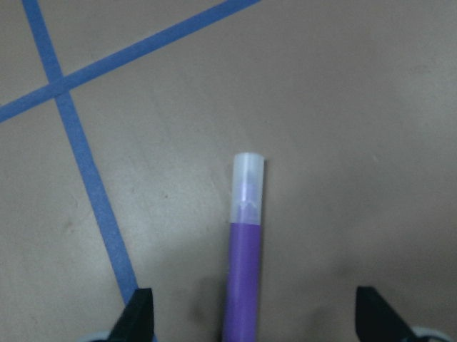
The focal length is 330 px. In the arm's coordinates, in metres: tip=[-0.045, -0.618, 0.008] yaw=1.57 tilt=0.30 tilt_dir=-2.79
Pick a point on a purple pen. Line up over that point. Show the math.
Purple pen: pixel (240, 320)
Going straight down, the gripper lands at: (255, 290)
Error right in the picture ≈ -0.008 m
Error up in the picture ≈ -0.013 m
Picture right, in the arm's axes = (cos(yaw), sin(yaw)) = (cos(1.57), sin(1.57)) = (0.001, 1.000)
Picture up, in the arm's axes = (-sin(yaw), cos(yaw)) = (-1.000, 0.001)
Move = error right × picture right + error up × picture up = -0.008 × (0.001, 1.000) + (-0.013) × (-1.000, 0.001) = (0.013, -0.008) m
New position = tip + move = (-0.045, -0.618) + (0.013, -0.008) = (-0.032, -0.626) m
Distance to move = √(0.013² + (-0.008)²) = 0.015 m
Lined up to begin with (within 0.02 m)? 0.015 < 0.02, so yes
